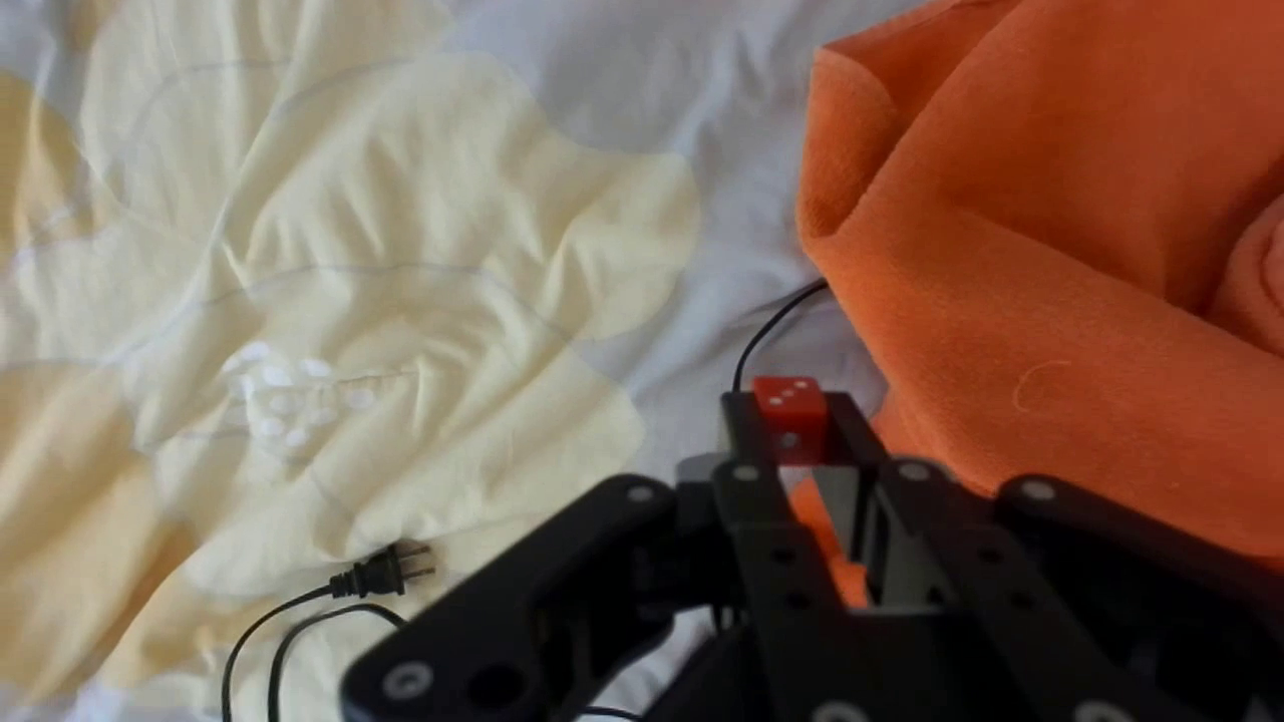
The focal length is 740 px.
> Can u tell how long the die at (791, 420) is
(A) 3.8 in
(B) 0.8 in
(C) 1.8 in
B
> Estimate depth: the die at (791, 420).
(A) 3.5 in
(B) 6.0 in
B
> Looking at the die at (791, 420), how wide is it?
0.6 in.
